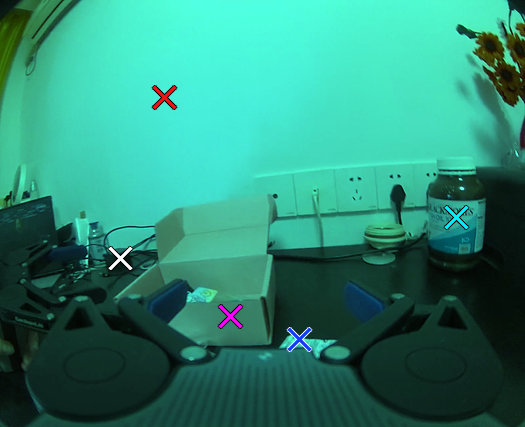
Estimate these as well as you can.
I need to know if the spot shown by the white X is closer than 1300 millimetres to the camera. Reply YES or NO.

YES

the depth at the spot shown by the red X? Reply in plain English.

The spot shown by the red X sits about 549 millimetres away.

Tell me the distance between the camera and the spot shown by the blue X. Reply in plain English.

220 millimetres, roughly.

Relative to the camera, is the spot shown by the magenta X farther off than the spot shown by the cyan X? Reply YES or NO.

NO

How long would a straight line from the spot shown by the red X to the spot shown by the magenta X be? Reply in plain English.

Best guess: 585 millimetres.

